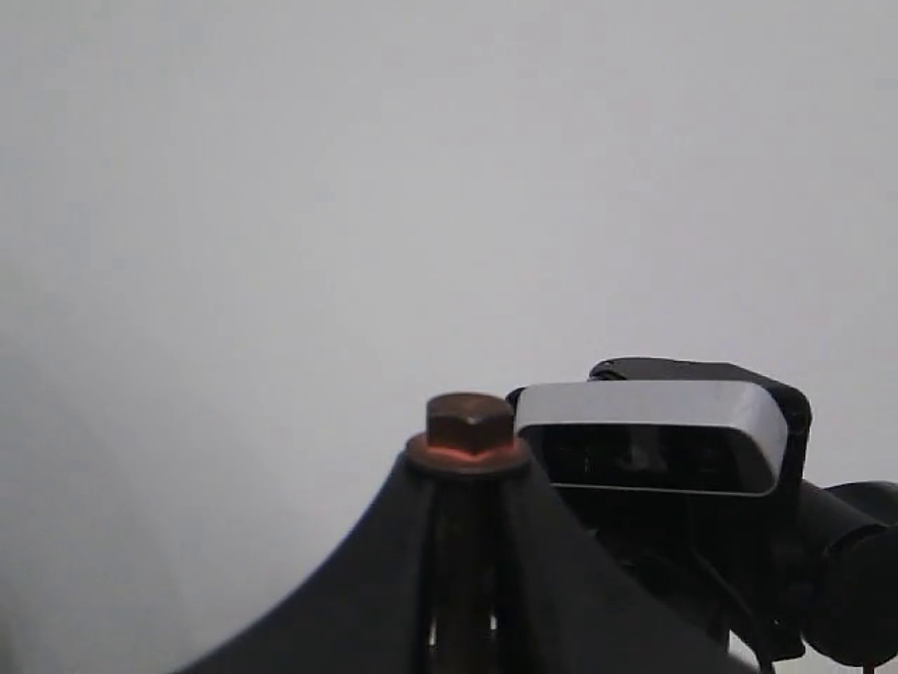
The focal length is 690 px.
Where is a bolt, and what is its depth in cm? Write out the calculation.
Pixel: (470, 426)
Opposite edges: (425, 423), (512, 423)
Apparent span = 512 - 425 = 87 px
Actual span ≈ 1.3 cm
Depth = focal length * actual span / apparent span = 690 * 1.3 / 87 = 10.3 cm
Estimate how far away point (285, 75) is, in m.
0.741
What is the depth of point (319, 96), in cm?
73.5
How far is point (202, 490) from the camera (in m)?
0.914
